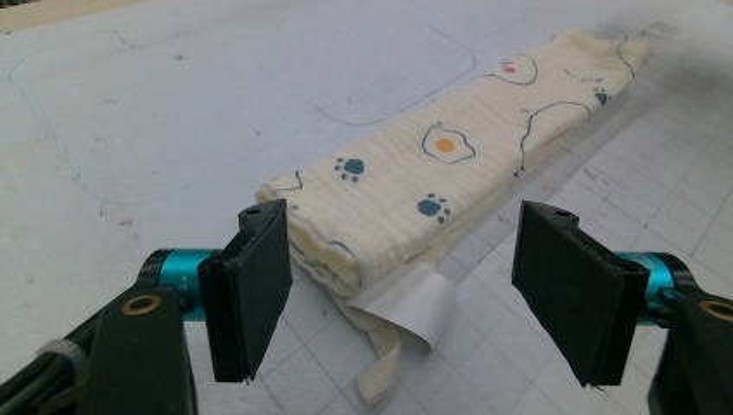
Query: Now find how far the spot at pixel <616, 140> is from the white tag @ <412, 305>. No need to be exact. Tell me briefly.
Result: Estimated: 195 mm.
Query: Now find how far the spot at pixel <462, 114> is from the spot at pixel <194, 289>. No need to be exact. Tell me briefly.
Result: Estimated: 181 mm.
Query: Now find how far the spot at pixel <445, 344> is from the spot at pixel <500, 215>. No need to be exact. Tell me briefly.
Result: Estimated: 80 mm.
Query: Now find how far the spot at pixel <303, 383> is from the spot at pixel <172, 118>. No need to be exact. Tell me briefly.
Result: Estimated: 173 mm.
Query: So how far away from us is the white tag @ <412, 305> in this picture? No need to be exact. Answer in a sentence.
Result: It's roughly 151 mm from the lens.
Query: Looking at this photo, what's the depth of the spot at pixel <303, 383>? No need to be exact. Answer in a sentence.
Result: It's 143 mm away.
Query: Which of these two is further from the camera: the spot at pixel <445, 344>, the spot at pixel <500, 215>? Answer in a sentence.
Result: That would be the spot at pixel <500, 215>.
